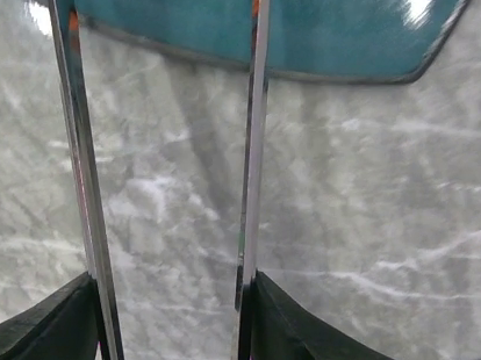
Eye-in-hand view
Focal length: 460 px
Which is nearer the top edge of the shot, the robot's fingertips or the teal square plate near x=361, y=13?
the teal square plate near x=361, y=13

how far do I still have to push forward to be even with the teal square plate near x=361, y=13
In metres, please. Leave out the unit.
0.084

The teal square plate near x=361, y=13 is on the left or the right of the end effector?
right

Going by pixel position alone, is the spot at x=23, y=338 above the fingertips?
no

